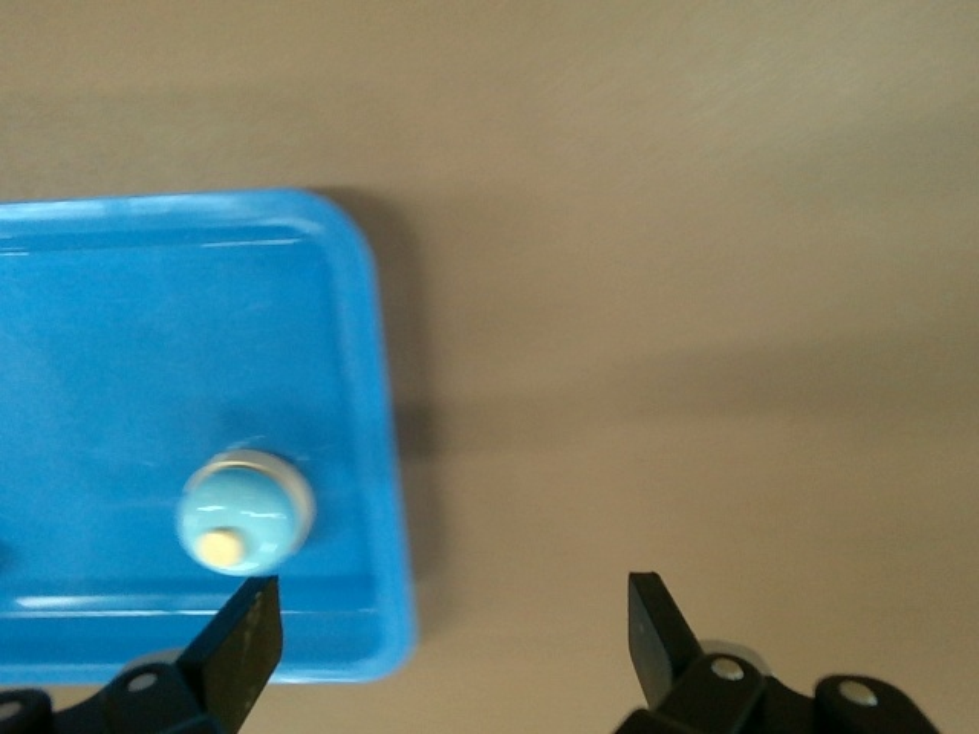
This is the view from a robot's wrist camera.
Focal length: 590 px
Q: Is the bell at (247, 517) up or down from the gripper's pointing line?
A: Shift down.
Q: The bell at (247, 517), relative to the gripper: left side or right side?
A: The bell at (247, 517)? left.
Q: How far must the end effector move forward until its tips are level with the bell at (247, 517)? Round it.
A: 5in along the approach axis.
